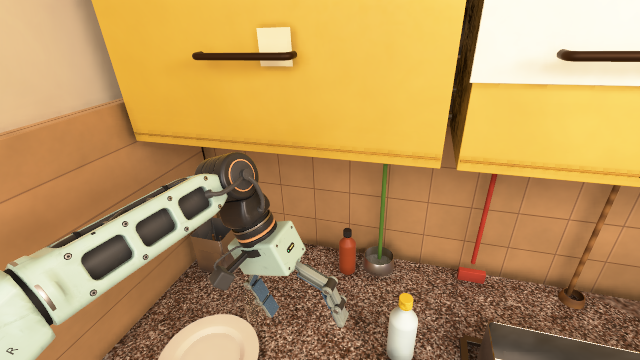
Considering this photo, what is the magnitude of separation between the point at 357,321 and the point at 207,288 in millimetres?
503

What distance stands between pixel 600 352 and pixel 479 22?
29.84 inches

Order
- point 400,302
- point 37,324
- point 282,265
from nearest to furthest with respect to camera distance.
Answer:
point 37,324 < point 282,265 < point 400,302

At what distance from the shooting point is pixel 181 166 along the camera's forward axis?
105.8 cm

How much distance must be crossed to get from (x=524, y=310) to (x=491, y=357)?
33.3 centimetres

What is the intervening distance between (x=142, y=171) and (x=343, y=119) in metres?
0.620

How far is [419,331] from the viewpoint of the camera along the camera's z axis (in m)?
0.887

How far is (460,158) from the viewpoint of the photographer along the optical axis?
0.617 metres

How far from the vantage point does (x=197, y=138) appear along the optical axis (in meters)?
0.783

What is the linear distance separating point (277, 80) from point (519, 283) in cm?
98.2

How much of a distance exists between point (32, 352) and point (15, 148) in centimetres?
55.2

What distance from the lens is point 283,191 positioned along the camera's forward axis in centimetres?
118.9

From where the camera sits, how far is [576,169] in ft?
1.846

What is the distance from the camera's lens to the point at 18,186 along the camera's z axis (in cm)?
62.6

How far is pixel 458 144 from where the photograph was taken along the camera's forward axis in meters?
0.642

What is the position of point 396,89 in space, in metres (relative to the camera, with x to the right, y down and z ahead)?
(0.143, -0.169, 0.594)

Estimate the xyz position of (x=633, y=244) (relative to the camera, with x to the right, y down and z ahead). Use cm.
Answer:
(88.9, 18.3, 90.1)

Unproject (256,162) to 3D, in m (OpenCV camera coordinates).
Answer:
(-0.233, -0.064, 1.165)

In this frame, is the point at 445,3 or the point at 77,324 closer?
the point at 445,3

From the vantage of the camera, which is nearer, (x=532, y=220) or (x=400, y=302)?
(x=400, y=302)

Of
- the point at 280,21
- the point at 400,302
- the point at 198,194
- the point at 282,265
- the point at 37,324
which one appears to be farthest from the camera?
the point at 400,302

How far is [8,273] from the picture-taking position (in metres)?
0.256

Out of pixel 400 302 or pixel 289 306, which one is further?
pixel 289 306
